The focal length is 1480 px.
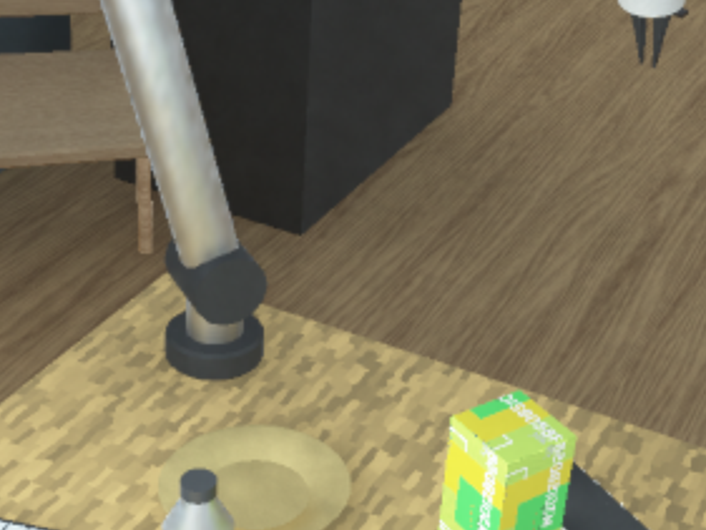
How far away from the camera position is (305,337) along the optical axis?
5.564 feet

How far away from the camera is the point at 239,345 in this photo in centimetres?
161.5

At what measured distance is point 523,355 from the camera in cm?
297.0

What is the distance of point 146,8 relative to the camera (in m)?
1.38

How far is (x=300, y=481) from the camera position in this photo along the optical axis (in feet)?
4.84
